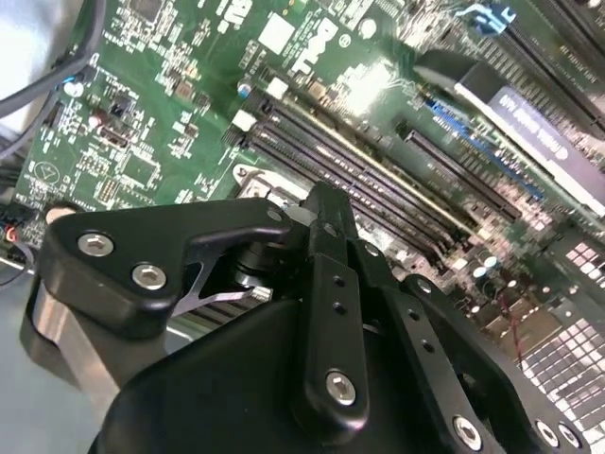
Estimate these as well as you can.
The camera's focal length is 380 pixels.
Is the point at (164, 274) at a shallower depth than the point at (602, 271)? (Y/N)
Y
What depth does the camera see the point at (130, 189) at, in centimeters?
20.8 centimeters
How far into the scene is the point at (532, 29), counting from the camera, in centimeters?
17.8 centimeters
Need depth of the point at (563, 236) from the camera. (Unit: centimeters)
23.8 centimeters
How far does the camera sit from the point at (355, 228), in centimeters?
13.5 centimeters
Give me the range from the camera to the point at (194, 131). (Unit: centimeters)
19.3 centimeters
